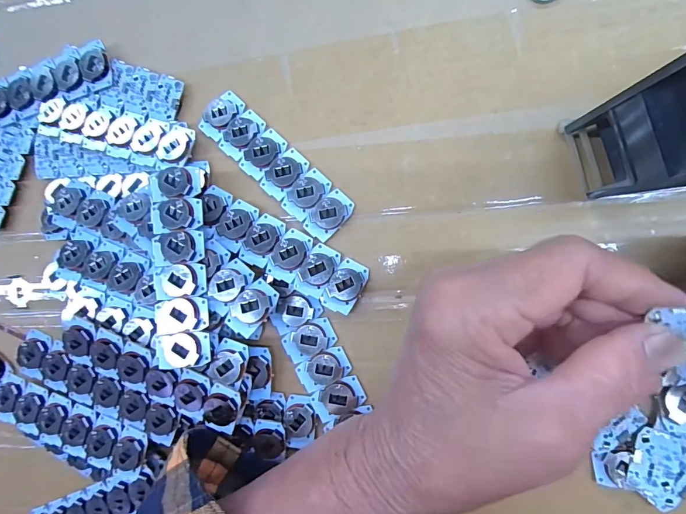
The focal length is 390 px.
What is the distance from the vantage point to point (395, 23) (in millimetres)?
219

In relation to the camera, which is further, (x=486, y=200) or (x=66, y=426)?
(x=66, y=426)

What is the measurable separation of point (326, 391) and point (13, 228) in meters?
0.24

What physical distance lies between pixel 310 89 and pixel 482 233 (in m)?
0.13

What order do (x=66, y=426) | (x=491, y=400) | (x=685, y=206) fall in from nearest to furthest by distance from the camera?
(x=491, y=400), (x=685, y=206), (x=66, y=426)

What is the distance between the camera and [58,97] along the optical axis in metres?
0.25

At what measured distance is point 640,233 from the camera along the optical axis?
0.19 m

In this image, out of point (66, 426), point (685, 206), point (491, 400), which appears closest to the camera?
point (491, 400)

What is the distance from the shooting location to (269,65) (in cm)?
23.6

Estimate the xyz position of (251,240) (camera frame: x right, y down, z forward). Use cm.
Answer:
(-5.1, -0.9, 22.2)

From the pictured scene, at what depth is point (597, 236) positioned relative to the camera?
195 millimetres

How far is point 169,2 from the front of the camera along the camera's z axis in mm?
243

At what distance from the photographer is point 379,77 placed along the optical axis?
8.74 inches

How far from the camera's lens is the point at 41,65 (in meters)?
0.25

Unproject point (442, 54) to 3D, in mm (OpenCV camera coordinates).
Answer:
(56, -113, 214)

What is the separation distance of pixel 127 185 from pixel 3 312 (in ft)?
0.41

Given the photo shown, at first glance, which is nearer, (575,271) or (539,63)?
(575,271)

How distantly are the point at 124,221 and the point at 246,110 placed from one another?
3.77 inches

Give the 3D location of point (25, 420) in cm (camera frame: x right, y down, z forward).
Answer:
(-19.0, 9.8, 24.0)

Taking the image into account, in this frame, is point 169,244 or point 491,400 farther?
point 169,244

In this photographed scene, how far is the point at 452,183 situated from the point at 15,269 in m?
0.29

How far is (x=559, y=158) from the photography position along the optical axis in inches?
7.85

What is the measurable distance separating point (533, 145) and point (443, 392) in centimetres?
14.6
